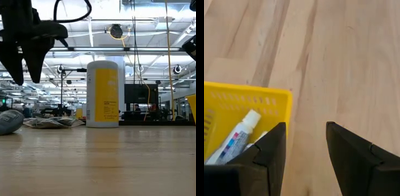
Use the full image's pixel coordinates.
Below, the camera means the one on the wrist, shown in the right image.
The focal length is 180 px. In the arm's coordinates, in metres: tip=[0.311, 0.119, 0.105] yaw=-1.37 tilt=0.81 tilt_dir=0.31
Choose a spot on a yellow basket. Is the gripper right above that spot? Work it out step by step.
Yellow basket: at (276, 100)
Going straight down, the gripper lands at: (308, 154)
Offset right in the image ≈ -0.030 m
Offset up in the image ≈ 0.047 m
Image right, in the arm's axes = (cos(yaw), sin(yaw)) = (cos(-1.37), sin(-1.37)) = (0.199, -0.980)
Image up, in the arm's axes = (-sin(yaw), cos(yaw)) = (0.980, 0.199)
Move = offset right · image right + offset up · image up = -0.030 · (0.199, -0.980) + 0.047 · (0.980, 0.199) = (0.040, 0.039) m
Goal = tip + move = (0.311, 0.119) + (0.040, 0.039) = (0.351, 0.158) m
Length of the move = √(0.040² + 0.039²) = 0.056 m
Lined up (within 0.02 m)? 0.056 ≥ 0.02, so no
